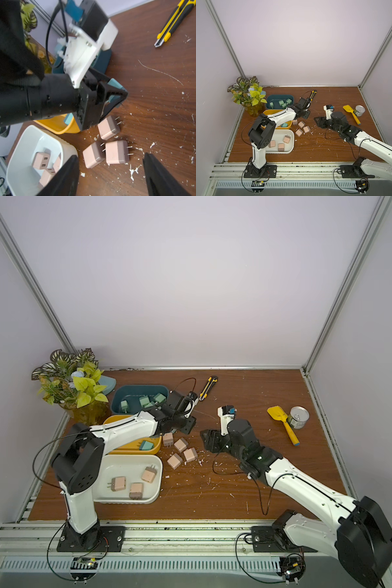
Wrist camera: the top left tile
What lateral offset separates the loose pink plugs @ x=117, y=152 from the gripper's fingertips? right 0.020 metres
In the direction the gripper is pointing, how far off is the loose pink plugs @ x=117, y=152? 0.101 metres
